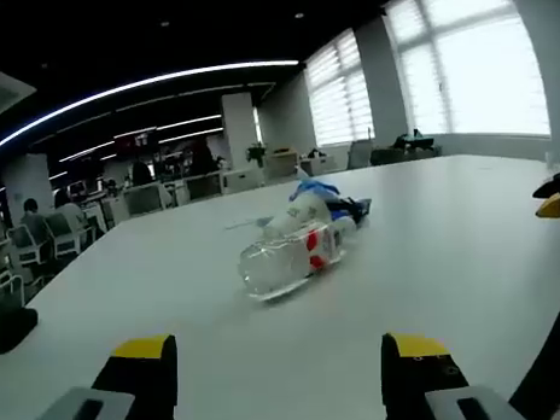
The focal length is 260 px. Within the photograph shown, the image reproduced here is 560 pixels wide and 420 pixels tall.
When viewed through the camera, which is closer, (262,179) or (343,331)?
(343,331)

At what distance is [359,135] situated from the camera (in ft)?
12.687

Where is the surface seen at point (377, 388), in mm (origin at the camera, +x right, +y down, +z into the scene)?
(62, 114, 126)

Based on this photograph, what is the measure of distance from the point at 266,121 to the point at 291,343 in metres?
6.627

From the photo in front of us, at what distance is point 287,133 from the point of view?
231.67 inches

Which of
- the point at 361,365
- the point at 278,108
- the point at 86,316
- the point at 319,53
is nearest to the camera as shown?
the point at 361,365

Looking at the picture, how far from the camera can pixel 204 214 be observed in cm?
80.4

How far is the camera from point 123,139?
3273 millimetres

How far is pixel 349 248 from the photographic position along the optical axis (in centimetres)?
35.9

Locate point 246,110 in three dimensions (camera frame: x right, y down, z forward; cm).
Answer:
(-79.7, -237.9, 574.9)

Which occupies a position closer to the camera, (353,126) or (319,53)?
(353,126)

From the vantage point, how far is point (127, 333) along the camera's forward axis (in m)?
0.217

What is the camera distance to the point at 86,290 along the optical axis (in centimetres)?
33.4

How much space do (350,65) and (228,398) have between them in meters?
4.435

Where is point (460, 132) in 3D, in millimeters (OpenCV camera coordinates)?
(1809, -804, 2014)

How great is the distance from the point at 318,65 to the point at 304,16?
5.020 feet

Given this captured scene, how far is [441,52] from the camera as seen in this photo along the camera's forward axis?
1.902 meters

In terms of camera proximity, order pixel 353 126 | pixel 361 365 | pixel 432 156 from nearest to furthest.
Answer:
pixel 361 365
pixel 432 156
pixel 353 126

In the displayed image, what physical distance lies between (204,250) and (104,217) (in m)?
3.755

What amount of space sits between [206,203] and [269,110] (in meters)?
5.786

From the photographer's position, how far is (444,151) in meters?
2.265

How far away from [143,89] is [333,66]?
3.668 metres

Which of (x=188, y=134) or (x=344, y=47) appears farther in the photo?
(x=188, y=134)
